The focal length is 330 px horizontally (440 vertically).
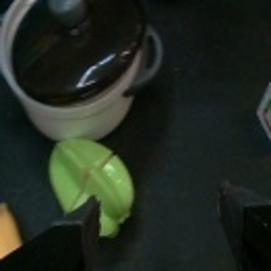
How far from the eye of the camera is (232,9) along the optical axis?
0.35 m

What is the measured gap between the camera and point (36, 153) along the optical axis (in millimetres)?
295

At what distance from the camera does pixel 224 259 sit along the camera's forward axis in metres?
0.26

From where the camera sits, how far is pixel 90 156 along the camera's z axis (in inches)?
9.77

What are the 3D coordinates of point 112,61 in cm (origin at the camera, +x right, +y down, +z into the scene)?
(-1.6, -4.1, 24.0)

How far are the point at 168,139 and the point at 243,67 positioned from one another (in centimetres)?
10.1

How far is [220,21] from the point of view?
0.35m

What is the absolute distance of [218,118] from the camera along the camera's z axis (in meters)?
0.30

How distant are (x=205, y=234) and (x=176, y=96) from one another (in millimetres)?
104

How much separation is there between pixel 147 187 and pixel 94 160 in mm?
57

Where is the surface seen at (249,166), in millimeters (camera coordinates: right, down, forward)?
(103, 21, 287)

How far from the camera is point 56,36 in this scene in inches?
9.93

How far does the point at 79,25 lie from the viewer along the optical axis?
0.25 metres

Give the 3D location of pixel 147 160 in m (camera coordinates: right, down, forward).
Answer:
(0.011, 0.017, 0.288)

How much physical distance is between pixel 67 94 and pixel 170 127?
10.4 centimetres

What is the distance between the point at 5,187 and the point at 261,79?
0.25 m

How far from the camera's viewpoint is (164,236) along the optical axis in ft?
0.86
